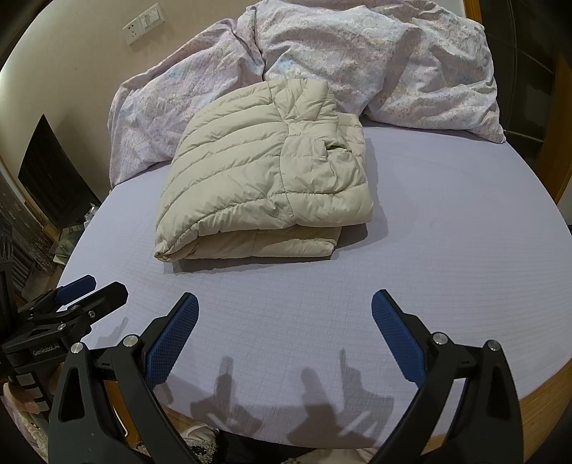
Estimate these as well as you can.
Question: Find out if the spot at pixel column 311, row 116 is farther than 54 centimetres from the camera
Answer: Nope

Question: distance from the spot at pixel column 368, row 78 to the spot at pixel column 311, row 116 in cm? Round it.
Answer: 19 centimetres

Question: What's the spatial distance between the spot at pixel column 386, row 165 and the spot at pixel column 193, row 198 in cm? Round it.
Answer: 29 centimetres

Question: Distance from camera: which is greater, the spot at pixel column 368, row 78 or the spot at pixel column 193, row 198?
Answer: The spot at pixel column 368, row 78

Question: I'd like to know which is nearer the camera: the spot at pixel column 248, row 346 or the spot at pixel column 386, row 165.
Answer: The spot at pixel column 248, row 346

